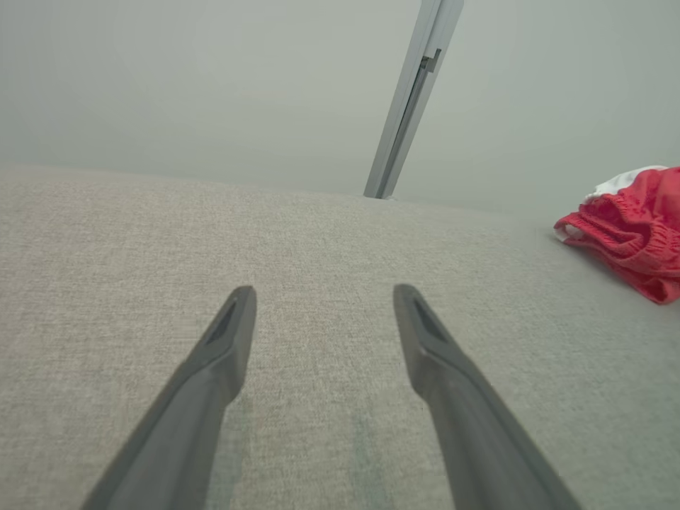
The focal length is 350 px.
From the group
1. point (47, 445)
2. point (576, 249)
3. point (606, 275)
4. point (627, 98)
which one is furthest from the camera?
point (627, 98)

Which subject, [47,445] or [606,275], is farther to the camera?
[606,275]

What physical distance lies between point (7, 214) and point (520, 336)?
0.305m

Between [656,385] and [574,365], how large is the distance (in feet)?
0.173

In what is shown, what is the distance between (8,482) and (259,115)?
51.5 centimetres

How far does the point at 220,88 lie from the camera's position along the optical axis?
1.607ft

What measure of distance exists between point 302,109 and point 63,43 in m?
0.319

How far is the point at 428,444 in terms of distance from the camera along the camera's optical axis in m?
0.135

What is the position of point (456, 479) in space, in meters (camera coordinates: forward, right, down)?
(0.064, 0.021, 0.041)

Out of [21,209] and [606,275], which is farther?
[606,275]

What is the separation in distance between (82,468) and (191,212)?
0.559 ft

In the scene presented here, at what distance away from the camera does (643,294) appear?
0.293 metres

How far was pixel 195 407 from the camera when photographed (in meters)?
0.064

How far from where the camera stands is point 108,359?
0.428ft

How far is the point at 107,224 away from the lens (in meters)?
0.204

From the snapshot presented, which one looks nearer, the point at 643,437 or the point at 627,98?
the point at 643,437

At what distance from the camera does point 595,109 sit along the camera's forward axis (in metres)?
0.674

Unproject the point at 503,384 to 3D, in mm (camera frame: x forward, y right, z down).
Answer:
(169, 78, 62)

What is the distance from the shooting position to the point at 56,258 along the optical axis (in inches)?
6.65

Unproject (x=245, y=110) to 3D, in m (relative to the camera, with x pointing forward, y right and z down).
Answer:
(0.516, -0.142, -0.216)

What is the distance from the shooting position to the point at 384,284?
21.3cm

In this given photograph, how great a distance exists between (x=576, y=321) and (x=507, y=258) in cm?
7.3

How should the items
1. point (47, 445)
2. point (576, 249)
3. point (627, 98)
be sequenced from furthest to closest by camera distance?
point (627, 98) → point (576, 249) → point (47, 445)
